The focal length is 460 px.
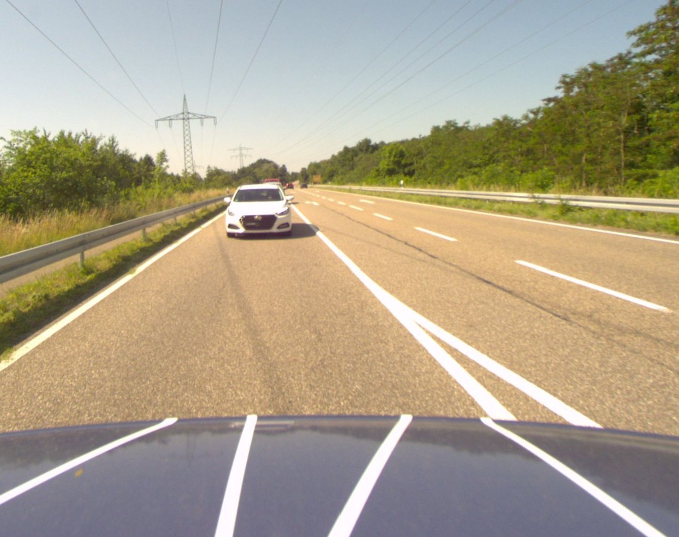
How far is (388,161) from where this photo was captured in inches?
2420

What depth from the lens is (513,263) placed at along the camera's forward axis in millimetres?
9222

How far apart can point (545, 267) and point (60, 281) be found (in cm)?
868

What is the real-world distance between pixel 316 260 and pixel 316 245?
6.08 feet

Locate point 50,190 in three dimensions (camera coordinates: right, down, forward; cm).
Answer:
(-1154, -293, 1617)

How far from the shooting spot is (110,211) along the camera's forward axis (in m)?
19.3

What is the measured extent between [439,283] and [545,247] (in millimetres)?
4543

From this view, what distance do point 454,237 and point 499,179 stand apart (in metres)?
19.3

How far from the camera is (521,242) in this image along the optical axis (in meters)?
11.9

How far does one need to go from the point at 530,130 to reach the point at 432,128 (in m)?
17.3

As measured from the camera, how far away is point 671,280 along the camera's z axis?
7.89m

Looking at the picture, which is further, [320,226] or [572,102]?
[572,102]

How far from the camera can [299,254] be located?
407 inches

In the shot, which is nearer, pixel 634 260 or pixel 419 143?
pixel 634 260

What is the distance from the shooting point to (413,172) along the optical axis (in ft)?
217

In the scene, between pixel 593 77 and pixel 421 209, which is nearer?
pixel 421 209

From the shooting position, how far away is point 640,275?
8.18 m

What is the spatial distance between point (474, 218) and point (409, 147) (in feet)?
146

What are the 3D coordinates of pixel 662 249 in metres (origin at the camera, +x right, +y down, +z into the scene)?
(6.25, -0.51, 10.61)

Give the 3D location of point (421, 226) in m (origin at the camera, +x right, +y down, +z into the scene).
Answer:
(2.51, -1.43, 15.66)

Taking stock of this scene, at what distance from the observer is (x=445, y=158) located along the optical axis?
161 feet

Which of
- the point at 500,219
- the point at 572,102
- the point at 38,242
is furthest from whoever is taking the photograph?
the point at 572,102

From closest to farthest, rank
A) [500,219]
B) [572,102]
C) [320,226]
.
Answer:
[320,226] < [500,219] < [572,102]
